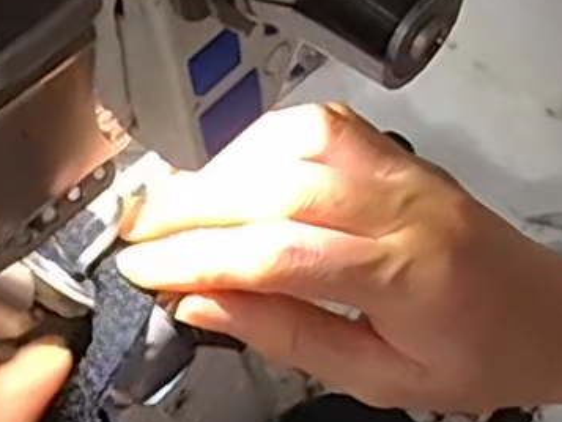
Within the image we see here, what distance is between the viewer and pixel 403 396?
0.266 meters

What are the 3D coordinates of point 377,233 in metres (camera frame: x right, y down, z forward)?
(0.025, 0.006, 0.246)

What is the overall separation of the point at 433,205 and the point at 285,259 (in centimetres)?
4.4

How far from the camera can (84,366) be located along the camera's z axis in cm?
24.6

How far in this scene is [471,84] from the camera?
48.2cm

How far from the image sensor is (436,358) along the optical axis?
25.7 cm

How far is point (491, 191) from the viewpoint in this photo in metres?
0.458

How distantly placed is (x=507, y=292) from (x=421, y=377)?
34 mm

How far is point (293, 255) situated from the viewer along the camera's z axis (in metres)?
0.231

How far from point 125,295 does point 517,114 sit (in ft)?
0.914

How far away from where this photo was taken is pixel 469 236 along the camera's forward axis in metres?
0.251

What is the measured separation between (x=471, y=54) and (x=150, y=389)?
0.288m

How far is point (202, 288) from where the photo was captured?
24.5cm

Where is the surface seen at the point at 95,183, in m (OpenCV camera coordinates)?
(-0.036, -0.005, 0.196)

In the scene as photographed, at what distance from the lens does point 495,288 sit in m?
0.261

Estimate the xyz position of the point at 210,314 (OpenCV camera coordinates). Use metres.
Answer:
(-0.017, 0.026, 0.249)
